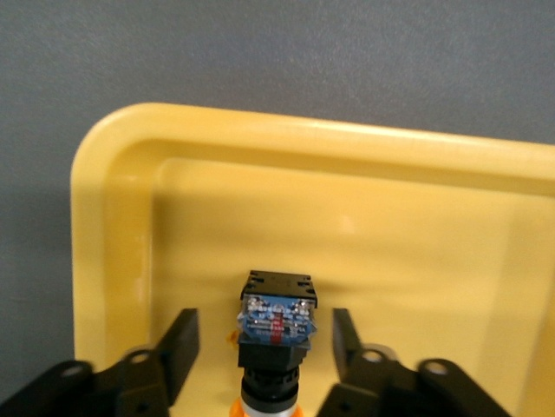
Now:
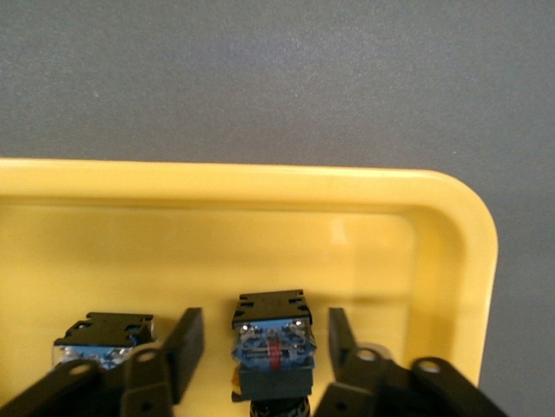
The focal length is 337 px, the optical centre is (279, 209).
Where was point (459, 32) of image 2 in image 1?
out of view
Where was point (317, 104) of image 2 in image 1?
[495, 85]
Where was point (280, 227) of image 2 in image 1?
[443, 201]
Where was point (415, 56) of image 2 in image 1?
out of view
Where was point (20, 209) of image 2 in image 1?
[202, 165]
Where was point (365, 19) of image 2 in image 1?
out of view
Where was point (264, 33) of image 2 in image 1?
[456, 12]
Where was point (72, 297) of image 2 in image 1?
[236, 254]
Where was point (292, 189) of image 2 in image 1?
[492, 161]
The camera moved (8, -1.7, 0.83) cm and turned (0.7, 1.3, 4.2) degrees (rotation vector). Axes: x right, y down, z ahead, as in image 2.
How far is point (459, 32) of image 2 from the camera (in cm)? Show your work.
Match in image 1: out of view, so can't triangulate
Depth by eye: about 15.6 cm
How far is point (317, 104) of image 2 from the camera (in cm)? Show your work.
Match in image 1: (495, 85)
Lens distortion: small
Corrected for the turn = (495, 85) rotated by (-0.7, -1.3, -4.2) degrees = (474, 76)
Shift in x = 474 - 317 = 157 px
Pixels from centre = 474 - 279 = 195 px
Depth = (focal length * move right - pixels from centre * move ahead) / shift = (337 * 8 - 195 * 0.83) / 157 = (2696 - 161.85) / 157 = 2534.15 / 157 = 16.1 cm
